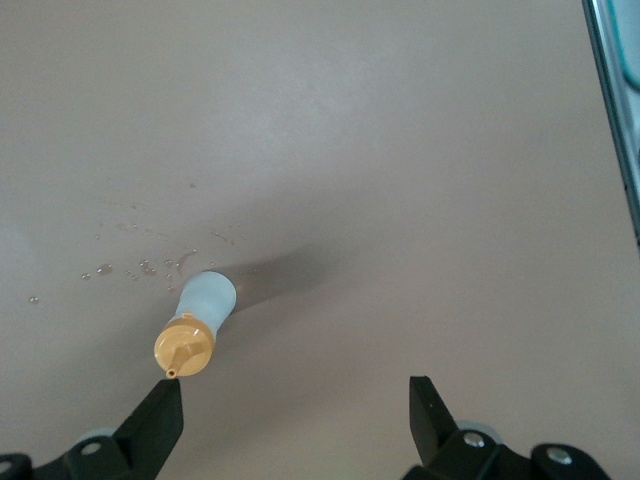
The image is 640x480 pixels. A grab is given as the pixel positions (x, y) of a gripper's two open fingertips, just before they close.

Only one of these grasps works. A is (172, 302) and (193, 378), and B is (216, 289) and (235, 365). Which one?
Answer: A

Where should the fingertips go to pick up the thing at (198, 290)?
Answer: [[153, 321], [223, 351]]

